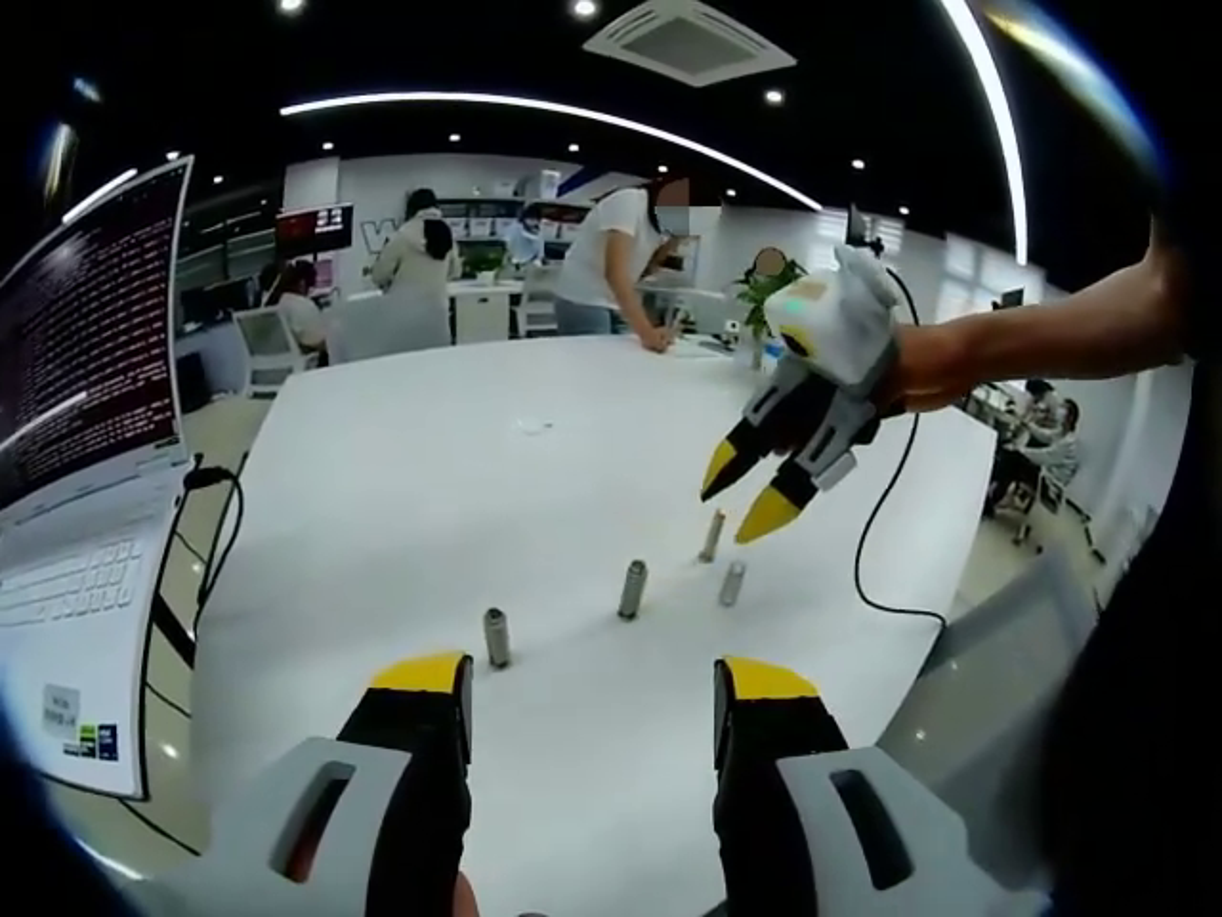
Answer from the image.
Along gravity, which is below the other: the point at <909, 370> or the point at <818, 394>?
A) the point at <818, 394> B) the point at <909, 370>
A) the point at <818, 394>
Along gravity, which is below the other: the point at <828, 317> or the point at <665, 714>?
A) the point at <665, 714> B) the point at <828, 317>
A) the point at <665, 714>
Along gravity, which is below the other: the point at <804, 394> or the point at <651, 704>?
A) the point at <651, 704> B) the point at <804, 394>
A) the point at <651, 704>
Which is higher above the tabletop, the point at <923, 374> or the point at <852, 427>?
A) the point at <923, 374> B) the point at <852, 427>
A) the point at <923, 374>
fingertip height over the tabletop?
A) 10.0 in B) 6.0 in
B) 6.0 in
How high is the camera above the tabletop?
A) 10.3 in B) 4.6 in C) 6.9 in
A) 10.3 in
